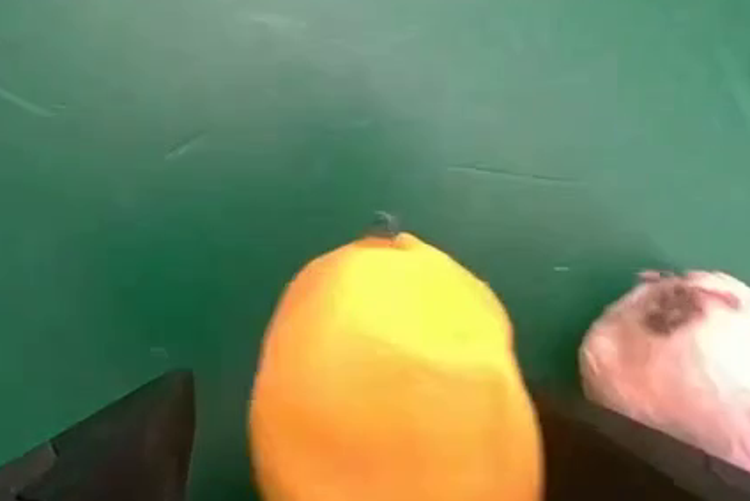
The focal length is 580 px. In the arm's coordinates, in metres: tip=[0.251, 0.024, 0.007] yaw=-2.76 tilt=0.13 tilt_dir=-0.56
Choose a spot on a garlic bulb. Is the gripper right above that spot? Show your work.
Garlic bulb: at (722, 374)
Going straight down, the gripper lands at: (363, 396)
Offset right in the picture ~ 0.055 m
Offset up in the picture ~ 0.013 m
Picture right, in the arm's axes = (cos(yaw), sin(yaw)) = (cos(-2.76), sin(-2.76)) = (-0.928, -0.372)
Picture up, in the arm's axes = (-sin(yaw), cos(yaw)) = (0.372, -0.928)
Move = offset right * picture right + offset up * picture up = 0.055 * (-0.928, -0.372) + 0.013 * (0.372, -0.928) = (-0.046, -0.033) m
New position = tip + move = (0.251, 0.024) + (-0.046, -0.033) = (0.205, -0.009) m
Distance to move = sqrt((-0.046)**2 + (-0.033)**2) = 0.057 m
Lined up (within 0.02 m)? 0.057 >= 0.02, so no
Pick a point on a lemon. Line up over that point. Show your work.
Lemon: at (395, 427)
Going straight down, the gripper lands at: (363, 396)
Offset right in the picture ~ 0.004 m
Offset up in the picture ~ 0.008 m, after correcting for the viewing angle (in raw pixels, the point is below the landing spot)
Picture right, in the arm's axes = (cos(yaw), sin(yaw)) = (cos(-2.76), sin(-2.76)) = (-0.928, -0.372)
Picture up, in the arm's axes = (-sin(yaw), cos(yaw)) = (0.372, -0.928)
Move = offset right * picture right + offset up * picture up = 0.004 * (-0.928, -0.372) + 0.008 * (0.372, -0.928) = (-0.001, -0.009) m
New position = tip + move = (0.251, 0.024) + (-0.001, -0.009) = (0.250, 0.015) m
Distance to move = sqrt((-0.001)**2 + (-0.009)**2) = 0.009 m
Lined up to begin with (within 0.02 m)? 0.009 < 0.02, so yes
